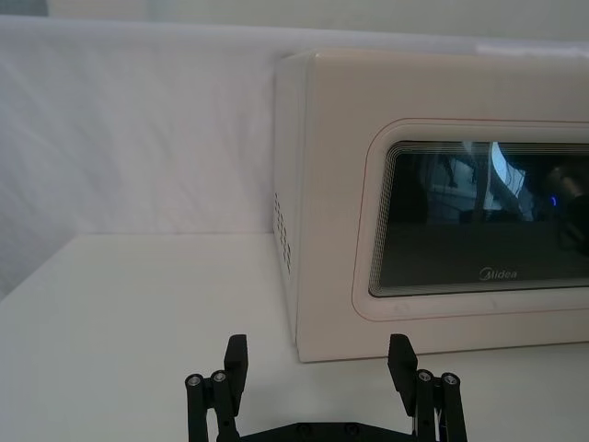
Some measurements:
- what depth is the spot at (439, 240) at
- 28.2 centimetres
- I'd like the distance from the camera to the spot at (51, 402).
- 26.8 centimetres
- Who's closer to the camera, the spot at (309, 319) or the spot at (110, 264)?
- the spot at (309, 319)
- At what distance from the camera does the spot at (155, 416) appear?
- 26.0 centimetres
